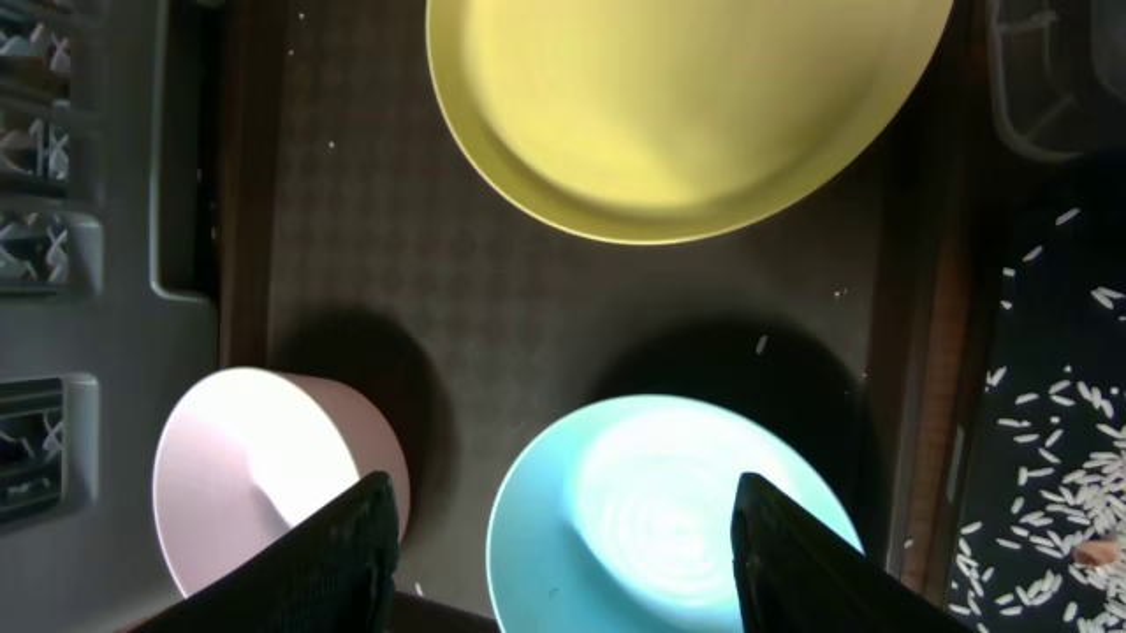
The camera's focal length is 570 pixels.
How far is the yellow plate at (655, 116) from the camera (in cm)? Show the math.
True size ≈ 15.7 cm
Opposite edges: (447, 122), (887, 122)
Size in pixels = 887 - 447 = 440 px
Distance from the camera = focal length * true size / size in pixels = 570 * 15.7 / 440 = 20.3 cm
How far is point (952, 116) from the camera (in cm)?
18.6
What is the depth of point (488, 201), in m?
0.245
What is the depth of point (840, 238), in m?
0.198
